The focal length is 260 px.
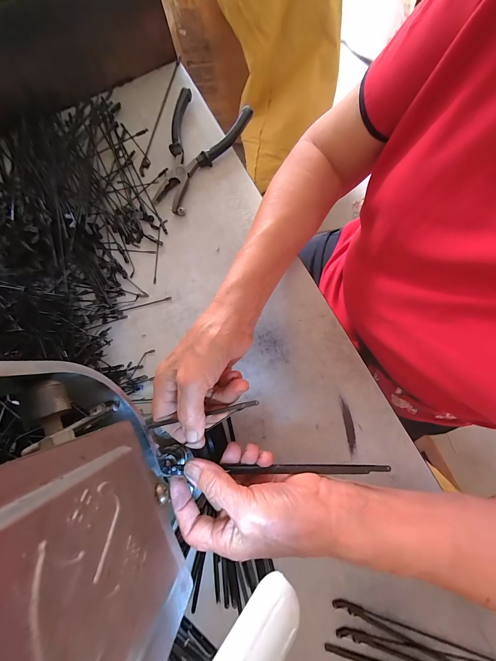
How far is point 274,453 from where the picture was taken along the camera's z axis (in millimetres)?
286

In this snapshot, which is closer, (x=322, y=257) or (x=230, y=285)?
(x=230, y=285)

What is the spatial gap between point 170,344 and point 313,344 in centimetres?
16.7

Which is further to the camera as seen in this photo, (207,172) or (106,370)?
(207,172)

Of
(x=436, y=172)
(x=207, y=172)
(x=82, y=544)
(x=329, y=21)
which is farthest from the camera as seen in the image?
(x=329, y=21)

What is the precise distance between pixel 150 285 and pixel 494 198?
12.76 inches

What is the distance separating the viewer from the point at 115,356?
1.028 ft

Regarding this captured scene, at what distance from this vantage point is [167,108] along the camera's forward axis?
353 mm

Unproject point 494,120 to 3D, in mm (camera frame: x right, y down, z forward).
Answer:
(147, -126, 147)

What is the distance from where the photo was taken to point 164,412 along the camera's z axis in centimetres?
23.6

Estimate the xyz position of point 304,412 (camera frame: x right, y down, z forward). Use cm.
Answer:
(6.2, 8.9, 29.3)

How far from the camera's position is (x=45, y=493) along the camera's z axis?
90 millimetres

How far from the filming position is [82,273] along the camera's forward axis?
1.054 feet

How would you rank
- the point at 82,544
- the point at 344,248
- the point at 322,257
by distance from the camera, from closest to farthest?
1. the point at 82,544
2. the point at 344,248
3. the point at 322,257

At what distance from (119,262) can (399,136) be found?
0.317 metres

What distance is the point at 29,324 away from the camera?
0.266 m

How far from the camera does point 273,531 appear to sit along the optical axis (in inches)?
7.31

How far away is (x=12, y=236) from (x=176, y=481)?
13.62 inches

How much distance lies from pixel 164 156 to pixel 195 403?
336 mm

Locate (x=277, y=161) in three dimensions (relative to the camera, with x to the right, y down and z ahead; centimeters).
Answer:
(11.6, -66.0, 98.3)

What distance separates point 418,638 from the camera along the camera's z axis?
0.844 feet

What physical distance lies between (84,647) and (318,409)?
0.813 ft

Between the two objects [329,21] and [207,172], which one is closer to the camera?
[207,172]
